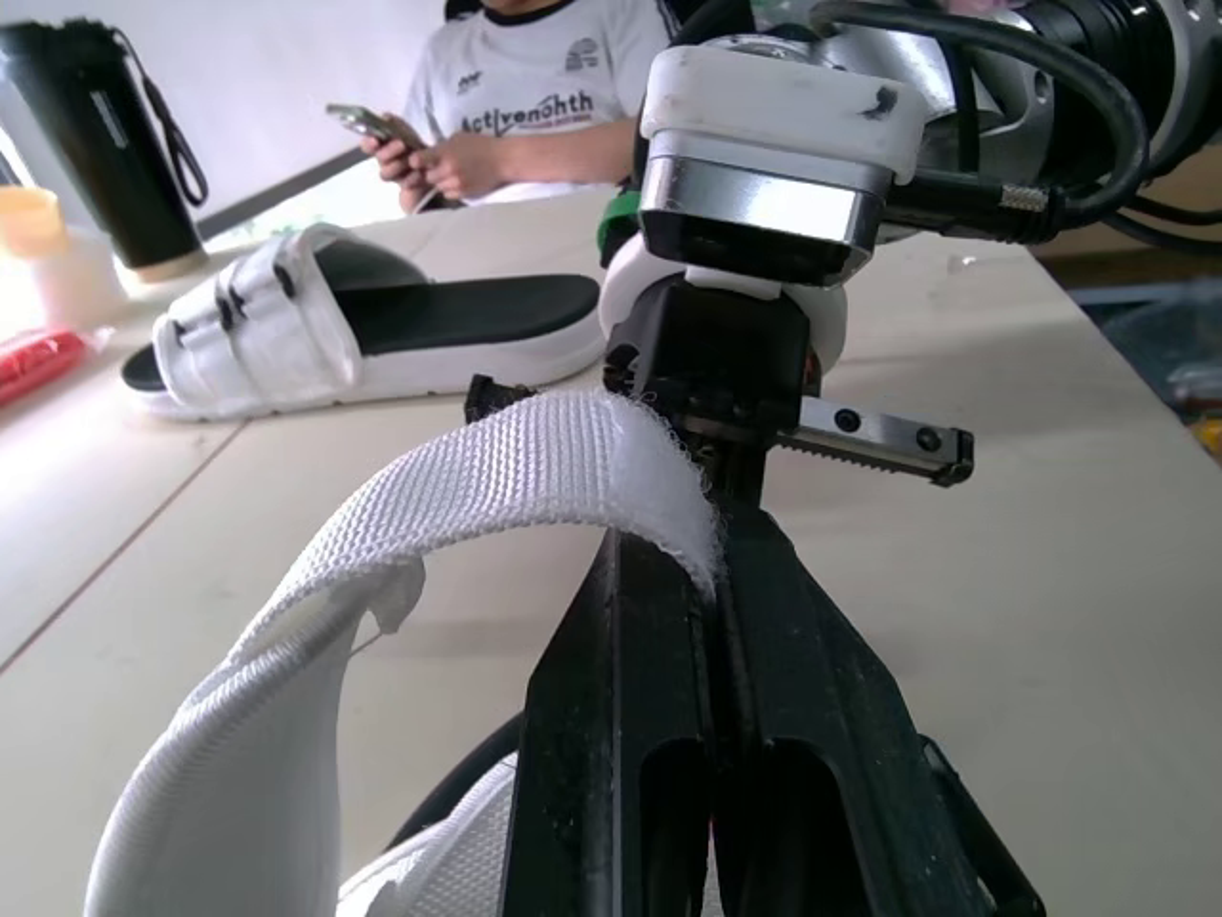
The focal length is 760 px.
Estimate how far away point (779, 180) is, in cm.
12.1
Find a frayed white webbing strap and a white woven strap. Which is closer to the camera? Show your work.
Frayed white webbing strap: at (210, 793), depth ≈ 7.4 cm
White woven strap: at (260, 335), depth ≈ 35.4 cm
Compare the depths: 7.4 < 35.4
Closer: frayed white webbing strap
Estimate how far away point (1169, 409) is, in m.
0.260
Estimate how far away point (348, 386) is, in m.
0.350
